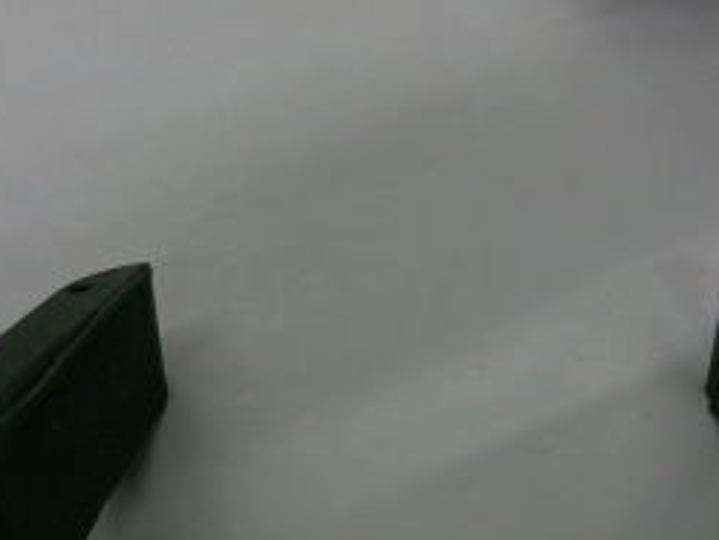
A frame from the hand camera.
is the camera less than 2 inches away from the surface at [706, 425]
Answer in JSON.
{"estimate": false}
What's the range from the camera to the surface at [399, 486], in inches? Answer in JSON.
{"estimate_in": 3.8}
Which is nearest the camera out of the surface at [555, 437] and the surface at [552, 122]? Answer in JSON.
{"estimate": "surface at [555, 437]"}
